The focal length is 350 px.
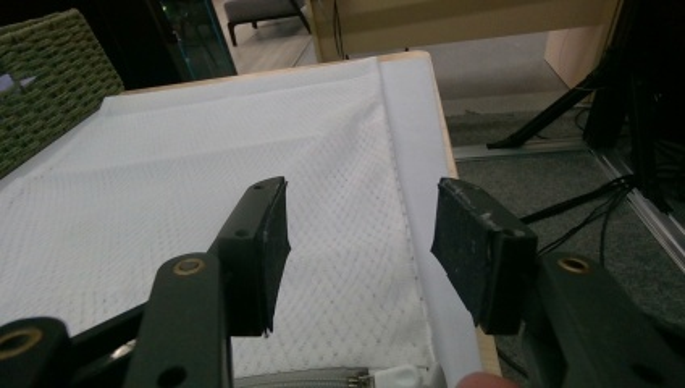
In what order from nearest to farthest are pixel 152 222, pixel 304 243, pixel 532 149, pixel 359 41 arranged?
1. pixel 304 243
2. pixel 152 222
3. pixel 532 149
4. pixel 359 41

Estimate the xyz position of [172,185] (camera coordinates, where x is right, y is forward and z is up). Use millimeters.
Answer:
(-150, 309, 7)

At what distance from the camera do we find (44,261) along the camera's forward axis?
0.854 feet

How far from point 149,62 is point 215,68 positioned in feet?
2.594

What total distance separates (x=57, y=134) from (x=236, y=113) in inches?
9.60

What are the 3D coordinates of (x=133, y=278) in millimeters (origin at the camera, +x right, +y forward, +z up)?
(-137, 229, -56)

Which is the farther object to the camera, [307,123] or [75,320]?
[307,123]

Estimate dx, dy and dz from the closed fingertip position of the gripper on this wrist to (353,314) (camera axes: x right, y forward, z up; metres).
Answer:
(-0.003, 0.074, -0.058)

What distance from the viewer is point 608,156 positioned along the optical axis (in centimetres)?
118.7

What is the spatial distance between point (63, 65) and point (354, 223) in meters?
0.471

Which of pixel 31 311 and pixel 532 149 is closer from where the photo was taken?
pixel 31 311

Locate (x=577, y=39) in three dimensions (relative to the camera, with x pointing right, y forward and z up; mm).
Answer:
(994, 1469, 649)

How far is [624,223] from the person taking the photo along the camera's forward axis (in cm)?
100.2

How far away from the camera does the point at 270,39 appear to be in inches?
116.32

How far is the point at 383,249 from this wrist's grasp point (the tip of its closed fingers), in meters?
0.109

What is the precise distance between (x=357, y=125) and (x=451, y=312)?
198 millimetres

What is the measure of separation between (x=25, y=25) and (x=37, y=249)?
32.9 centimetres

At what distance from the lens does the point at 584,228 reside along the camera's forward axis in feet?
3.331

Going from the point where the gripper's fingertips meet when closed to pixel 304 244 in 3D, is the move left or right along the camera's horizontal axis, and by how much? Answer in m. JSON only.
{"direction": "left", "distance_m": 0.033}

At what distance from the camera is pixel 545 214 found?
3.498ft

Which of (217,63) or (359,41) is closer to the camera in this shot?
(359,41)

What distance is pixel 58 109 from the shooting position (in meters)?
0.445

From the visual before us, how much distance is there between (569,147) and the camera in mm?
1260

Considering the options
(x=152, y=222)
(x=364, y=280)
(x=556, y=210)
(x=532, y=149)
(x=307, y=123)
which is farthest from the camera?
(x=532, y=149)

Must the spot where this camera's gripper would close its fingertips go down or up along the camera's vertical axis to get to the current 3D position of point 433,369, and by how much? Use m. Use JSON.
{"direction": "down", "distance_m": 0.073}

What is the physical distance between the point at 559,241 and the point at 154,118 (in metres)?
1.045

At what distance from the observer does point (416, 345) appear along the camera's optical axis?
0.554 feet
